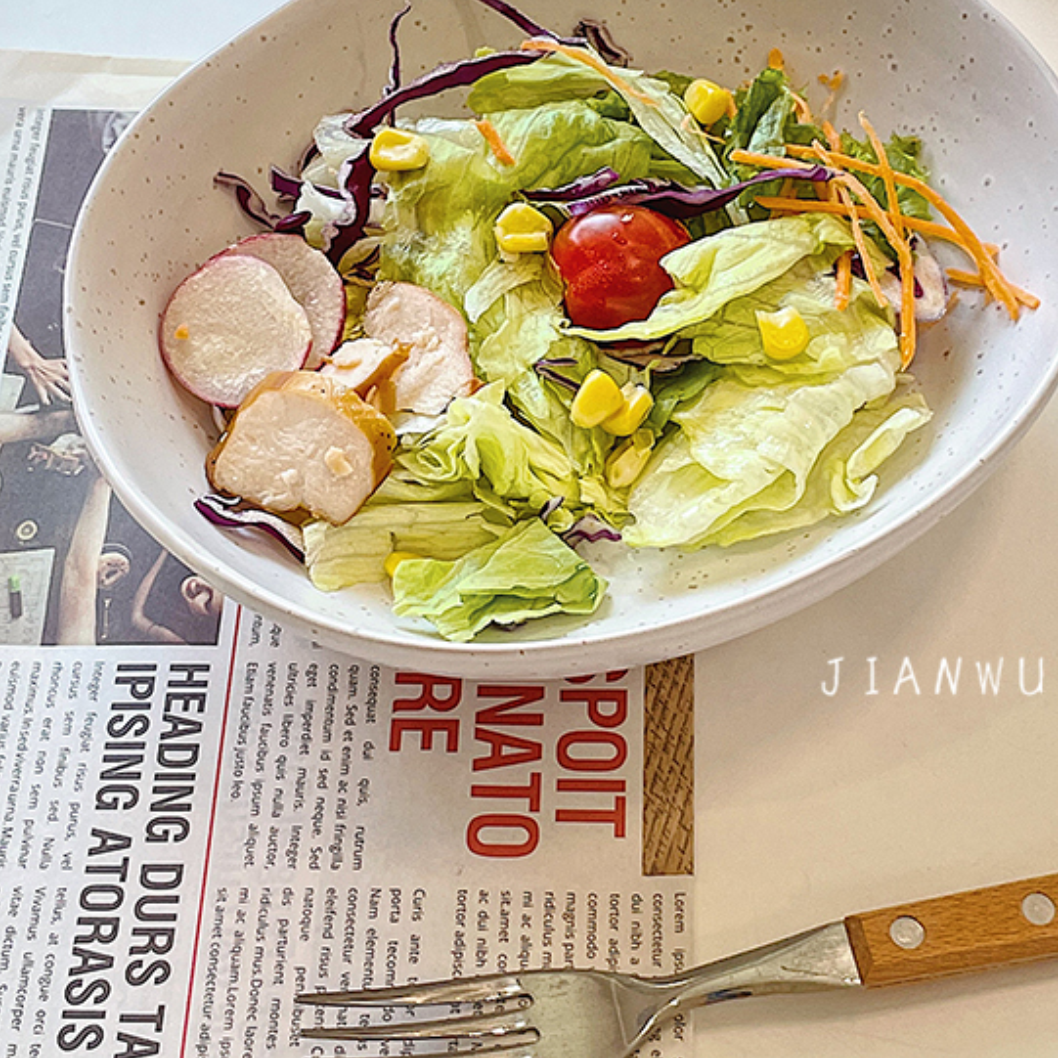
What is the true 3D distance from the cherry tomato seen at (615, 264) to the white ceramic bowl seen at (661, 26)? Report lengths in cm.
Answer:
~6.8 centimeters
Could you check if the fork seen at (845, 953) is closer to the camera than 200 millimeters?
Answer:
no
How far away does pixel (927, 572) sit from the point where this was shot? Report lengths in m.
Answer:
~0.478 meters
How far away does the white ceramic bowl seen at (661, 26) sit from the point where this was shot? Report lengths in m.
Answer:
~0.515 meters
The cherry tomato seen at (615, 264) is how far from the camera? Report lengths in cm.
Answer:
~47.5 centimeters
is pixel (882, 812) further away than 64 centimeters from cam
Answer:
no
